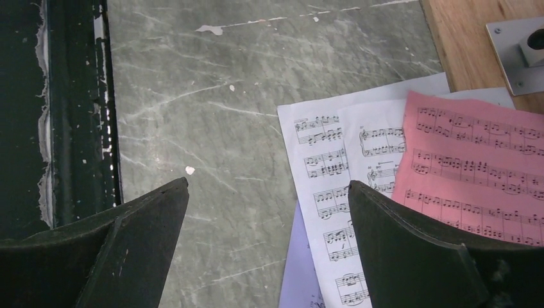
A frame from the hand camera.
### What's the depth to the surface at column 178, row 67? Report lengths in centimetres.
I'd say 32.9 centimetres.

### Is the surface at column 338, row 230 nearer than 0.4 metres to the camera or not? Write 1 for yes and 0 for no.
1

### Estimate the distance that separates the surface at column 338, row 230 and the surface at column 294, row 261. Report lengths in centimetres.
Around 5.6 centimetres.

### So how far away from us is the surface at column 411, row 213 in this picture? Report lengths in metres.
0.096 metres.

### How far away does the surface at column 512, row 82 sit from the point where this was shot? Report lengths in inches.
Maybe 13.1 inches.

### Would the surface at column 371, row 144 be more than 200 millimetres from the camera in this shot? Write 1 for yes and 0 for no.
1

